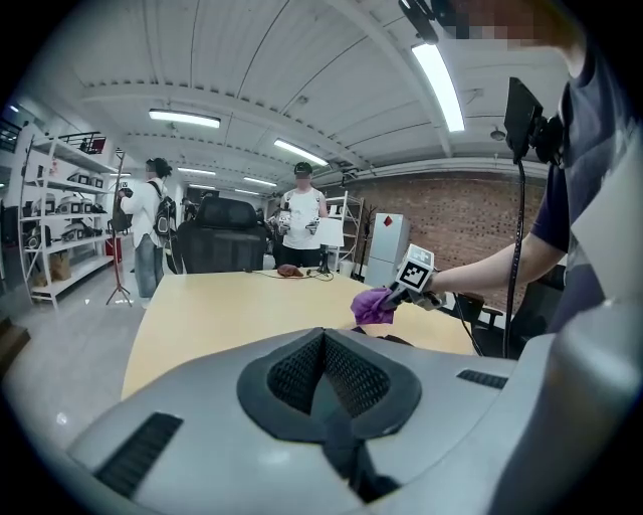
Q: Range to the spot at pixel column 310, row 277? Answer in centimeters.
A: 90
Q: As seen in the photo, which lies farther from the camera: the spot at pixel column 346, row 162 or the spot at pixel column 366, row 302?
A: spot at pixel column 346, row 162
Q: Answer this for the image: the spot at pixel column 223, row 304 closer to the camera than the spot at pixel column 318, row 154?
A: yep
